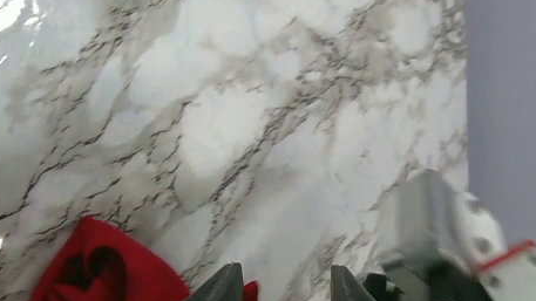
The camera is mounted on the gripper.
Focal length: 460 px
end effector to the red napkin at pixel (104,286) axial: 1.5 cm
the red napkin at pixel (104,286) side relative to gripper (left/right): left
